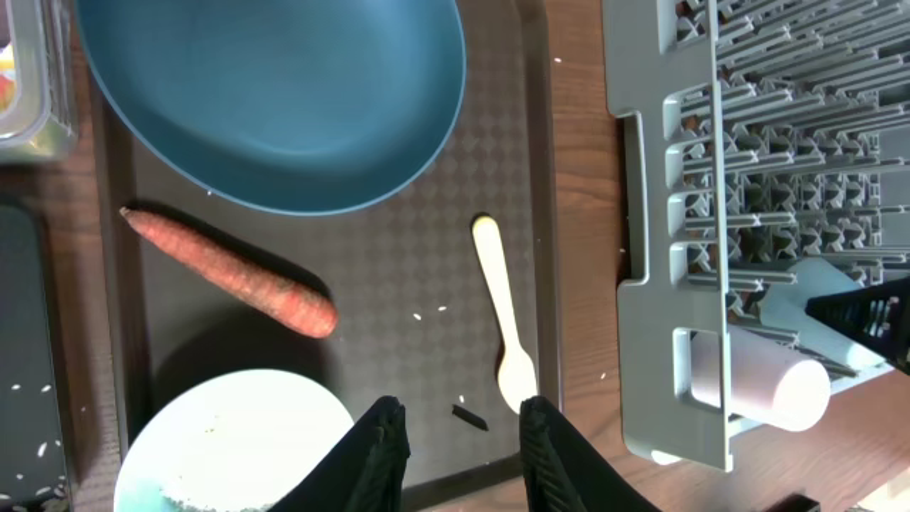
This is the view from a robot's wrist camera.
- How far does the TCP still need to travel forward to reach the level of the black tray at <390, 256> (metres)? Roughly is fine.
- 0.22 m.
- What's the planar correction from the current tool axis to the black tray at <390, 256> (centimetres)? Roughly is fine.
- In the end effector's frame, pointing the fingers straight at the black tray at <390, 256> calls for a shift of 5 cm left and 7 cm down.
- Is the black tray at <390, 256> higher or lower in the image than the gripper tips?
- In the image, the black tray at <390, 256> appears higher than the gripper tips.
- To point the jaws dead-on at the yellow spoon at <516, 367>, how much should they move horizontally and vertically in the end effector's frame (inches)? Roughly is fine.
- The in-plane displacement from the gripper axis to the yellow spoon at <516, 367> amounts to 2 in right and 7 in down.
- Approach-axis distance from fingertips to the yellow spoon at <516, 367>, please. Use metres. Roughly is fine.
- About 0.22 m along the axis.
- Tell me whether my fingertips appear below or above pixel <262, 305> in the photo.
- The fingertips appear below pixel <262, 305> in the photo.
